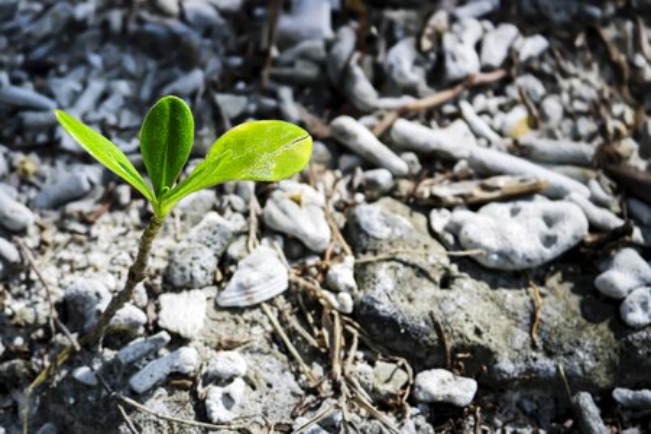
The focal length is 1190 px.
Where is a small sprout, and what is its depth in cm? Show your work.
Position in the image: (175, 148)
Edges: (60, 122), (308, 154)
Span in the image = sqrt((308 - 60)^2 + (154 - 122)^2) = 250 px
True span ≈ 9.2 cm
Depth = focal length * true span / span in the image = 1190 * 9.2 / 250 = 43.8 cm
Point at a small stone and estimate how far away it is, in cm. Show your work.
Position in the image: (520, 232)
Edges: (452, 232), (586, 227)
Span in the image = sqrt((586 - 452)^2 + (232 - 227)^2) = 134 px
True span ≈ 6.2 cm
Depth = focal length * true span / span in the image = 1190 * 6.2 / 134 = 55.1 cm
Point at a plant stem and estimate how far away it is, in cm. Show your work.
Position in the image: (129, 284)
Edges: (90, 343), (164, 217)
Span in the image = sqrt((164 - 90)^2 + (343 - 217)^2) = 146 px
True span ≈ 5.6 cm
Depth = focal length * true span / span in the image = 1190 * 5.6 / 146 = 45.6 cm
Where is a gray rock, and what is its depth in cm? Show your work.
Position in the image: (483, 311)
Edges: (347, 239), (645, 375)
Span in the image = sqrt((645 - 347)^2 + (375 - 239)^2) = 328 px
True span ≈ 14.7 cm
Depth = focal length * true span / span in the image = 1190 * 14.7 / 328 = 53.3 cm
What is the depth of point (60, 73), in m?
0.62
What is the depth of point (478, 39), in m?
0.64
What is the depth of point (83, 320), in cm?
51.7
